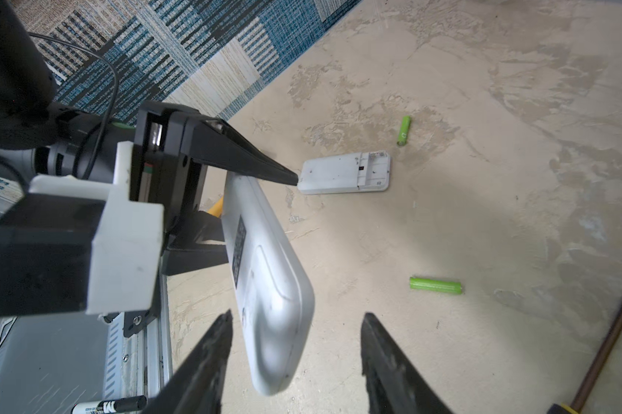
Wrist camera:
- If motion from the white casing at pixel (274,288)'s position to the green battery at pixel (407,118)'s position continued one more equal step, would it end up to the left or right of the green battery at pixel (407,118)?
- Right.
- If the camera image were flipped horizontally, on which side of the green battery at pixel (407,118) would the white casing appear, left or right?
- Right.
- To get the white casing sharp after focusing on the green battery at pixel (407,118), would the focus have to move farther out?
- No.
